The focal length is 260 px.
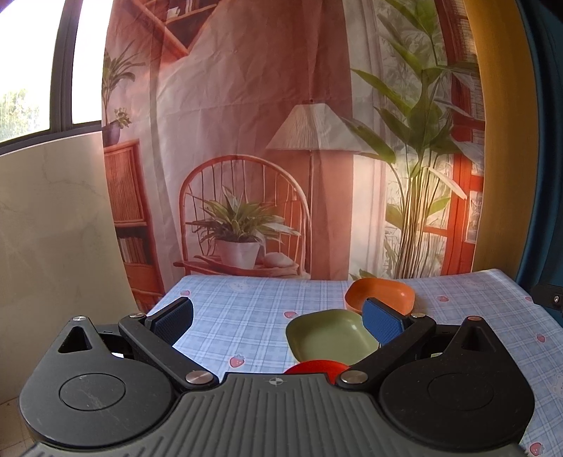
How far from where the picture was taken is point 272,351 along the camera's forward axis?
42.3 centimetres

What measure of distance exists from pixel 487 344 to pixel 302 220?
0.66 m

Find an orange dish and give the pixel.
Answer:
[381, 293]

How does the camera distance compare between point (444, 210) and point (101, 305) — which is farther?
point (101, 305)

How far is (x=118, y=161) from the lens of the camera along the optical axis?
0.77 metres

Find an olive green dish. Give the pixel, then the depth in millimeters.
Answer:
(329, 339), 436 millimeters

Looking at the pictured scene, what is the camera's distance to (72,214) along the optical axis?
82.7 cm

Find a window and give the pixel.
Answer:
(38, 63)

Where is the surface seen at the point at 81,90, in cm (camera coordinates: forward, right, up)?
(81.9, -89.9, 67.6)

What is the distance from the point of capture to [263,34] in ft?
1.81

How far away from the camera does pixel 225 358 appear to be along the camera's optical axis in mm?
407

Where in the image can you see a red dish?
(314,367)

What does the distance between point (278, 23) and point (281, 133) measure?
32.3 cm

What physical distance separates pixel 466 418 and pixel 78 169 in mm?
1186

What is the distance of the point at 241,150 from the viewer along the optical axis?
2.230ft

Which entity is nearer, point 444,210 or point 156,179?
point 444,210

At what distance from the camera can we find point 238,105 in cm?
63.9

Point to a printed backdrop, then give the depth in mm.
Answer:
(246, 105), 634 mm

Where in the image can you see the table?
(239, 309)

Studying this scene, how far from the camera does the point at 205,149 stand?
70.0 centimetres

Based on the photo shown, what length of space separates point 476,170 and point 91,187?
52.83 inches

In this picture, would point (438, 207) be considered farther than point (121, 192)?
No

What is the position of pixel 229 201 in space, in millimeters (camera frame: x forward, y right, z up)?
(738, -132, 101)
